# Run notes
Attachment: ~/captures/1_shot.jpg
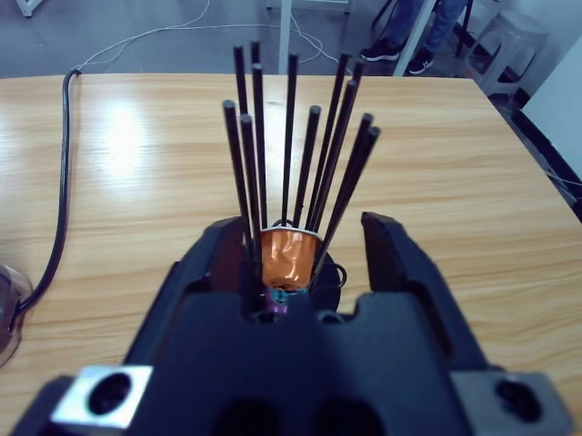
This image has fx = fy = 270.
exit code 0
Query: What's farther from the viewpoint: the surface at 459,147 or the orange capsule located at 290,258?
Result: the surface at 459,147
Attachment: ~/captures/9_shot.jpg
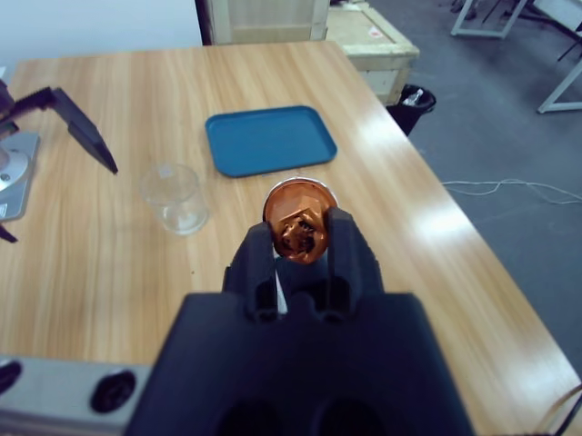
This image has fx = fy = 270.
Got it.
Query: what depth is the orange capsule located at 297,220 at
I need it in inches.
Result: 4.5 inches
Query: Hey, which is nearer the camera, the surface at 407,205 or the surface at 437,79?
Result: the surface at 407,205
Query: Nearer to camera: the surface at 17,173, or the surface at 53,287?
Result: the surface at 53,287
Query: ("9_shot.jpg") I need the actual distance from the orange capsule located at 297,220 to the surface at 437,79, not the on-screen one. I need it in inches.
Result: 105.8 inches
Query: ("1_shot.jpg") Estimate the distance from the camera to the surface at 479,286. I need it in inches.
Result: 11.1 inches
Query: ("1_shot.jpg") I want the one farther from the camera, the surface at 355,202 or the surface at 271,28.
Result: the surface at 271,28
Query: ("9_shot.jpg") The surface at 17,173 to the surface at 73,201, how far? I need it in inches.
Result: 3.9 inches
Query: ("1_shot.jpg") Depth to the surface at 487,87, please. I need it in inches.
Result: 70.4 inches
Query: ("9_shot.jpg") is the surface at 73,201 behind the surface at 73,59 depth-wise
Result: no
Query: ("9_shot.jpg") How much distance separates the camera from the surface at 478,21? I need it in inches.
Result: 115.7 inches
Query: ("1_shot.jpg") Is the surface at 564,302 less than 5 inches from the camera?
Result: no
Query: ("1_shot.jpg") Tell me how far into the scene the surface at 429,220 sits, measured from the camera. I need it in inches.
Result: 12.6 inches
